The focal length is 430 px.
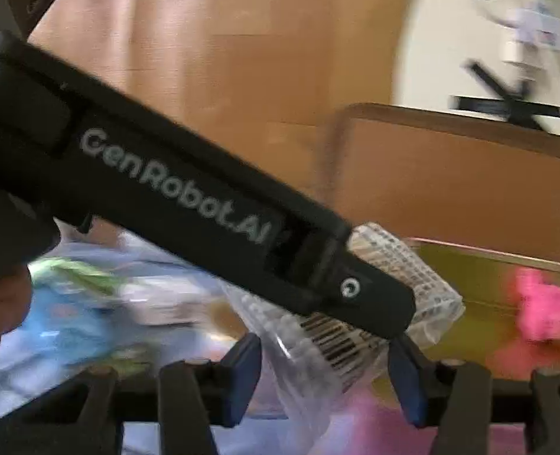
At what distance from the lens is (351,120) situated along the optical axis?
1.732ft

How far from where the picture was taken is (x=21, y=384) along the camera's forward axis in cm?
25.5

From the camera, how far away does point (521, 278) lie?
1.346 ft

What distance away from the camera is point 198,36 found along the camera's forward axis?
1.916 ft

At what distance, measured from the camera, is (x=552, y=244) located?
0.46 metres

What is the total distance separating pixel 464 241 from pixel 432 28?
0.906 ft

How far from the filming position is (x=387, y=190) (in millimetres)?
510

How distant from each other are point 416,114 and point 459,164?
3.25 inches

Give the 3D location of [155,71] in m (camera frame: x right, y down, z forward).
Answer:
(-0.190, -0.232, 0.614)

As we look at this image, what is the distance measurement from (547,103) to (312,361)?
20.76 inches

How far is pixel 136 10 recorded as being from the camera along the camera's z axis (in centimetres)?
60.2

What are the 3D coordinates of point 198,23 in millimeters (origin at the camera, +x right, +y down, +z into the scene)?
(-121, -291, 579)

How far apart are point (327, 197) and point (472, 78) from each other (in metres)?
0.24

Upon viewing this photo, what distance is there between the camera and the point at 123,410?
0.08 metres

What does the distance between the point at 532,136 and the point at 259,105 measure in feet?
1.18

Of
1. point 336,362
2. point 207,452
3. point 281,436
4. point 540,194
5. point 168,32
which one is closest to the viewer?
point 207,452

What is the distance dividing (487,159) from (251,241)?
1.587ft

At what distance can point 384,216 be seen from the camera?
20.05 inches

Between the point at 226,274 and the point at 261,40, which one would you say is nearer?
the point at 226,274

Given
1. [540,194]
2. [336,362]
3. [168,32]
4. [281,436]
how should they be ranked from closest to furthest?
1. [336,362]
2. [281,436]
3. [540,194]
4. [168,32]

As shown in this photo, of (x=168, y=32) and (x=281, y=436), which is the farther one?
(x=168, y=32)

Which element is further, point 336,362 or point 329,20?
point 329,20

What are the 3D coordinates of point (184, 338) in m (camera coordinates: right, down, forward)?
(-0.082, 0.093, 0.358)
